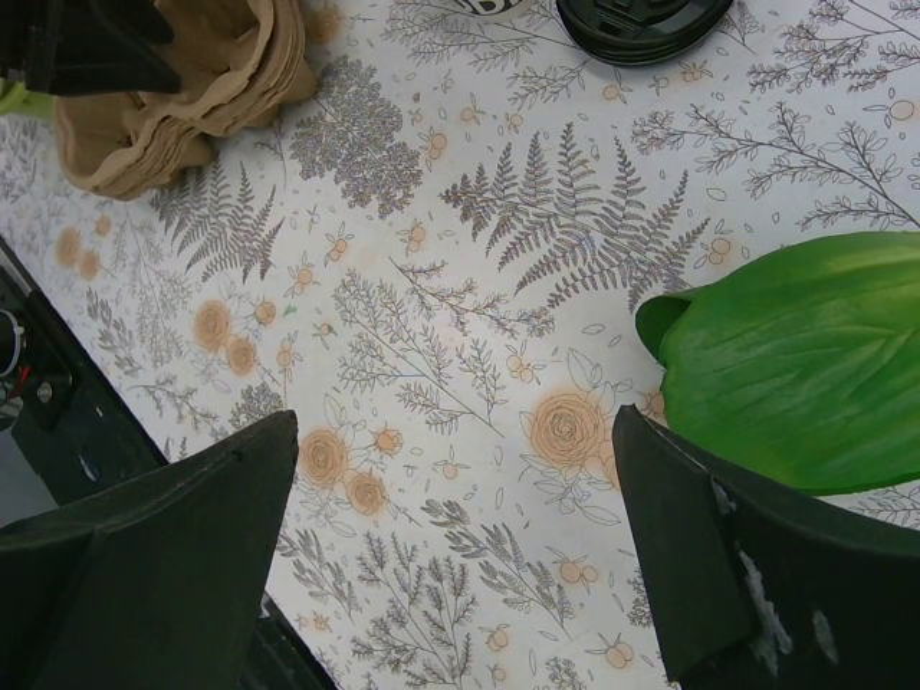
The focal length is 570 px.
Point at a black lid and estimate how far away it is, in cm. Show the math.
Position in the image: (624, 32)
Edges: (568, 32), (707, 32)
Apparent span = 707 - 568 = 139 px
True span: about 6.8 cm
Depth = focal length * true span / apparent span = 570 * 6.8 / 139 = 27.9 cm
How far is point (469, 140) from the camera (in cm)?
34.9
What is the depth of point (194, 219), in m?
0.455
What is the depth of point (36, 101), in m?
0.460
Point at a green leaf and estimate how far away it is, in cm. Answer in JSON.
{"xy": [791, 358], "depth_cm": 20.9}
